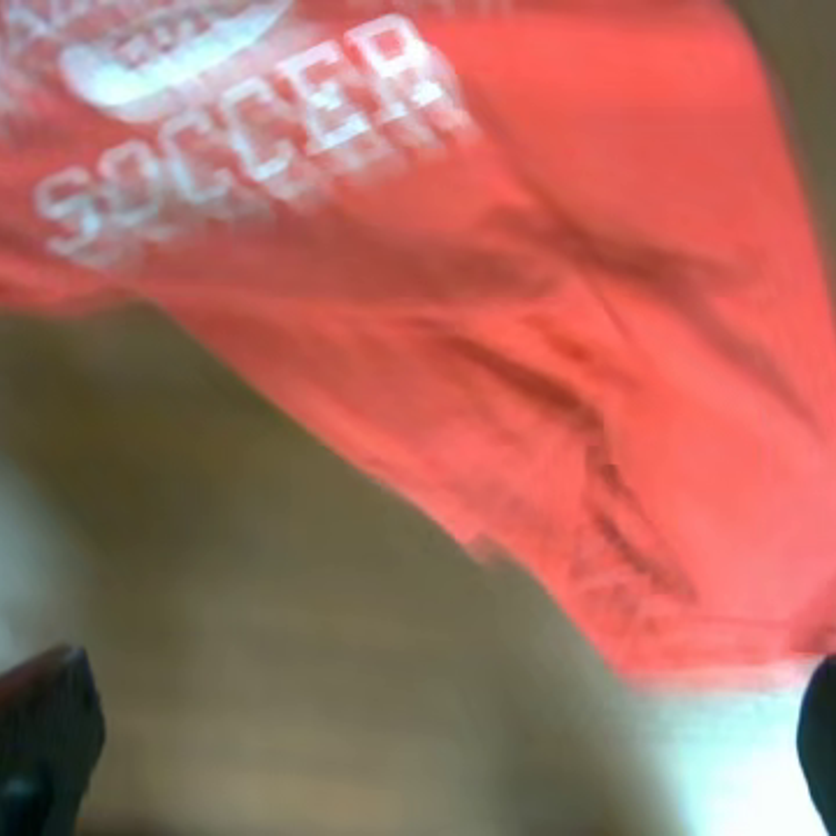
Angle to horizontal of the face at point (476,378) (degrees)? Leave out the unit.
0
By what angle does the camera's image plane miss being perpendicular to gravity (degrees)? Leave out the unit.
6
